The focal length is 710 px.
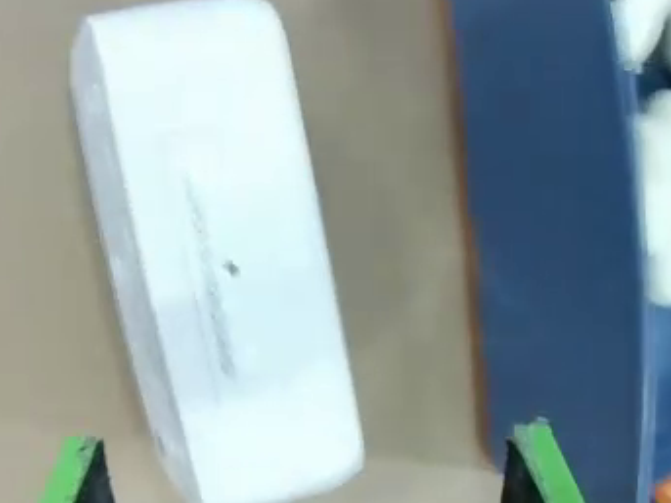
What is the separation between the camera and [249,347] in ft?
0.558

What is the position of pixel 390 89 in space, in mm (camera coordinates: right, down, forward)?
(21, -63, 270)

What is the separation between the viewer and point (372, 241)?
0.268 m

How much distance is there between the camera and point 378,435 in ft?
0.895

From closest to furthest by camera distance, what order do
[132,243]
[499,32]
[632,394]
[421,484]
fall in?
[132,243], [632,394], [499,32], [421,484]

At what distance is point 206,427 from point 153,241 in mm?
46

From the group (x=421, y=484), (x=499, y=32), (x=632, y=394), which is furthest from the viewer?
(x=421, y=484)

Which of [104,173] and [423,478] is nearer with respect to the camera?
[104,173]

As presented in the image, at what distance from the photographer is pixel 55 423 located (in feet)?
0.709

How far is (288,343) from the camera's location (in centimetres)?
17.5

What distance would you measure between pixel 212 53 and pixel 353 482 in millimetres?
176

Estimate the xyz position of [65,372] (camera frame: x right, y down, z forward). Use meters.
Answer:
(-0.088, 0.039, 0.217)

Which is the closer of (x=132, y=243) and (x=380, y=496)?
(x=132, y=243)

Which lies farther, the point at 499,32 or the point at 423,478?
the point at 423,478

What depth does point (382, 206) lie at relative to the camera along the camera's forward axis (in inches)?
10.61

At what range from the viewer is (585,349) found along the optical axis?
0.228 m

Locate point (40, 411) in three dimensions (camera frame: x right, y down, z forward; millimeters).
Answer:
(-96, 52, 214)

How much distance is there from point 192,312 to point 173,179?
3.1 centimetres

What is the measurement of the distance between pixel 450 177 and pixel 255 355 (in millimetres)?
143

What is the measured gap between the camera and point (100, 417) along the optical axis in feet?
0.732

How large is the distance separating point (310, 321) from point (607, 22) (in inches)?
4.98

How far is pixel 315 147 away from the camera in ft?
0.838

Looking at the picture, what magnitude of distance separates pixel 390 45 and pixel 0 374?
0.186m
